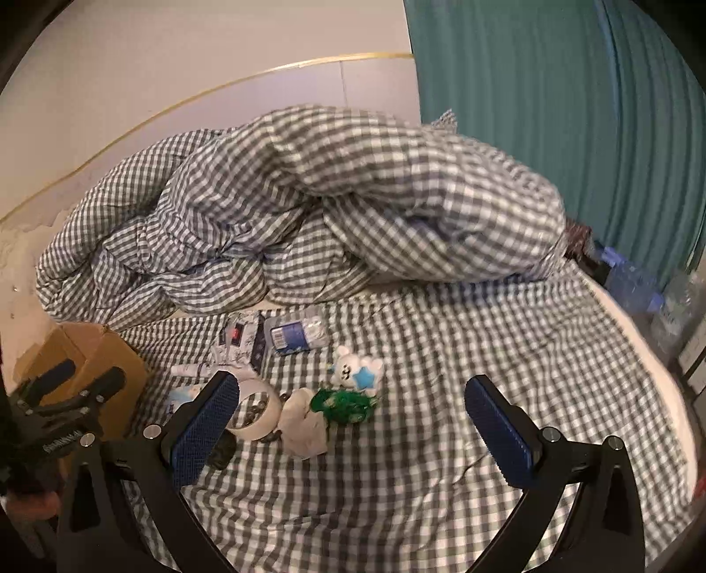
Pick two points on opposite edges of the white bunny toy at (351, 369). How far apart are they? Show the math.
Real size ~ 6.3 cm
Edge pixels: (333, 364), (381, 378)
Size in pixels = sqrt((381 - 333)**2 + (378 - 364)**2) = 50 px
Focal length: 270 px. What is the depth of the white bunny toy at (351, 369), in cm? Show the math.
Depth = focal length * real size / size in pixels = 270 * 6.3 / 50 = 34.0 cm
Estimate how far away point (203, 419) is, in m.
0.075
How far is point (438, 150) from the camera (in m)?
0.248
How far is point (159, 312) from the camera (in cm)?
51.7
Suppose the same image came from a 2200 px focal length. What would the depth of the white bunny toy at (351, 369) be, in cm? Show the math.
Depth = focal length * real size / size in pixels = 2200 * 6.3 / 50 = 277.2 cm
